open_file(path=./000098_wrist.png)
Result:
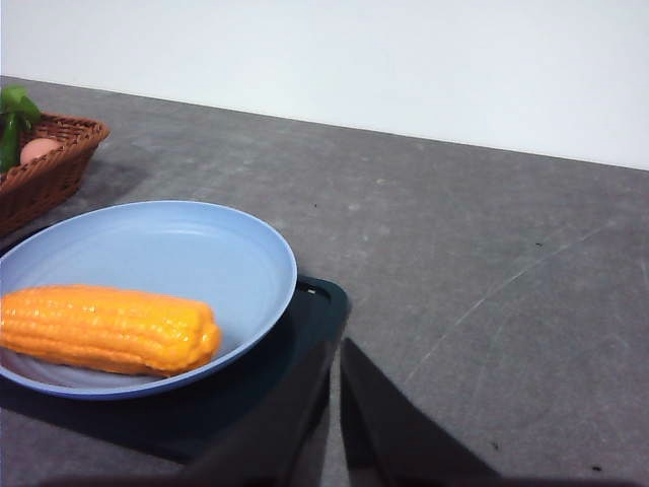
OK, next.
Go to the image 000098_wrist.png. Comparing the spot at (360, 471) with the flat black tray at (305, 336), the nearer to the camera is the spot at (360, 471).
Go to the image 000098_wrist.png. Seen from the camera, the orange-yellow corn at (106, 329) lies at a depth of 242 mm.
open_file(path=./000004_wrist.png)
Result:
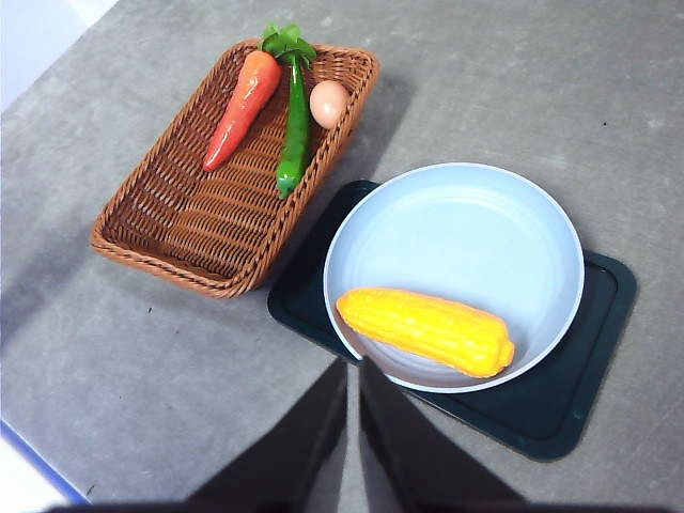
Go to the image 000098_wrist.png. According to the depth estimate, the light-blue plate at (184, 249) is 371 mm from the camera.
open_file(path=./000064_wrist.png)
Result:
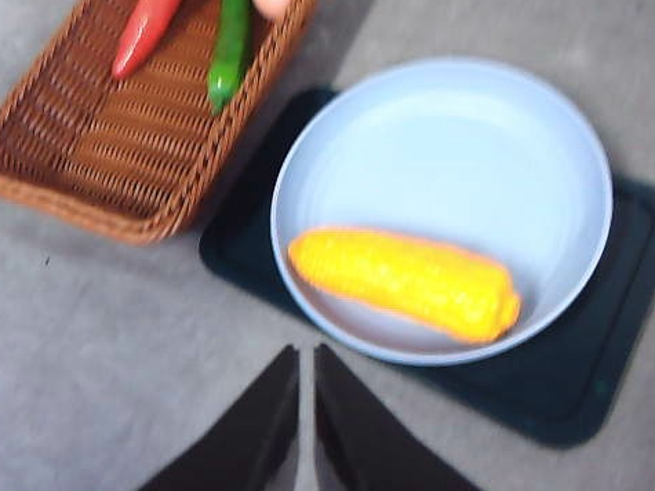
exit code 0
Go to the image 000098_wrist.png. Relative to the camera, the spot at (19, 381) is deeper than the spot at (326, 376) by 125 mm.
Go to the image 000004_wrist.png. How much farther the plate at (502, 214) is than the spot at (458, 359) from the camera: 81 mm.
